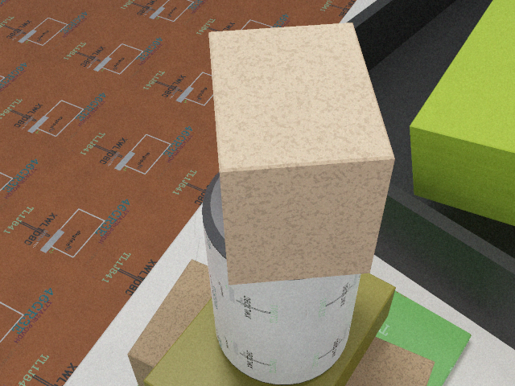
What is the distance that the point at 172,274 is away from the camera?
521mm

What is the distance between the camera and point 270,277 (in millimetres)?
257

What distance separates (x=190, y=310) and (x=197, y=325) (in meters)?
0.047

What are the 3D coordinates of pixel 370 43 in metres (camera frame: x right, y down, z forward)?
(0.110, -0.145, 0.642)

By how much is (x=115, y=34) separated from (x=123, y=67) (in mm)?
152

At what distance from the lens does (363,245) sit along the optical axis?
246 millimetres

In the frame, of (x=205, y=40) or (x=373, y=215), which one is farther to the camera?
(x=205, y=40)

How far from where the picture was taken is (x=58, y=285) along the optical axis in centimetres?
135.4

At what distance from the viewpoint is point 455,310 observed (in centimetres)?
49.8

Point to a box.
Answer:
(298, 152)

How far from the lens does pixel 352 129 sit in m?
0.218

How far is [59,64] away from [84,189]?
469 mm

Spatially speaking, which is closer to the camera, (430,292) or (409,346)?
(409,346)

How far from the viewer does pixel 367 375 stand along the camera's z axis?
38.9 centimetres

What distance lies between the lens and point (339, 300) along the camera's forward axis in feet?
0.968

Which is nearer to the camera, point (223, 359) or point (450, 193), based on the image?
point (223, 359)

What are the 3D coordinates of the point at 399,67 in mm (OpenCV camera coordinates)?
(145, -129, 676)

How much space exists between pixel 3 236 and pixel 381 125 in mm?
1357
